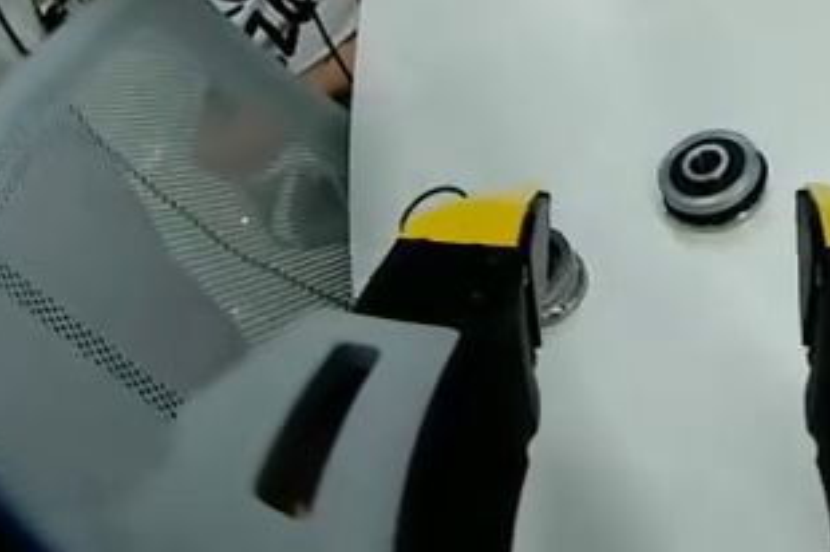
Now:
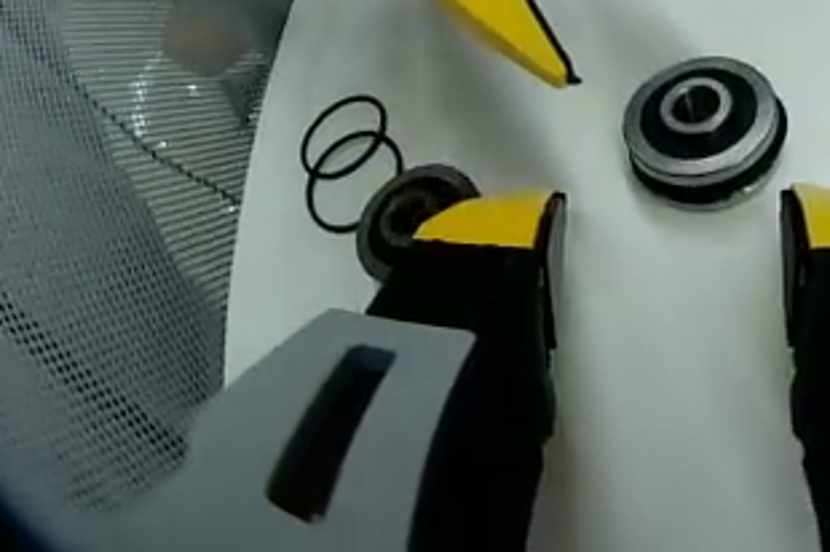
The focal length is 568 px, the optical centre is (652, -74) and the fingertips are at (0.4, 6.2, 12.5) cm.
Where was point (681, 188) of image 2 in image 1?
[700, 217]
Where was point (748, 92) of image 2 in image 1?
[740, 152]
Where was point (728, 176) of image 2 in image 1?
[729, 205]
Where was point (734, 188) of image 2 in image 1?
[734, 214]
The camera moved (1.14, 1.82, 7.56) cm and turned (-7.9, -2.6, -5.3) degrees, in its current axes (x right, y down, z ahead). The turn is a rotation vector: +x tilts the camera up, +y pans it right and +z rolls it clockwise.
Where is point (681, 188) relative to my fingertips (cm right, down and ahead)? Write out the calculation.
Match in image 1: (700, 217)
Lens distortion: too large to triangulate
Depth ~ 13.1 cm
Right of the camera ~ 0.7 cm
Down from the camera ~ 6.6 cm
Offset = (right, down, depth) - fingertips = (0.7, 6.6, 13.1) - (0.4, 6.2, 12.5) = (0.3, 0.4, 0.6) cm
Is that point where the fingertips would close? maybe
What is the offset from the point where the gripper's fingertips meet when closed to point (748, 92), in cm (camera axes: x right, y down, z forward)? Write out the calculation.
Match in image 1: (740, 152)
Lens distortion: too large to triangulate
Depth ~ 14.5 cm
Right of the camera ~ 2.6 cm
Down from the camera ~ 4.4 cm
Offset = (right, down, depth) - fingertips = (2.6, 4.4, 14.5) - (0.4, 6.2, 12.5) = (2.2, -1.8, 2.0) cm
Is that point where the fingertips would close? no
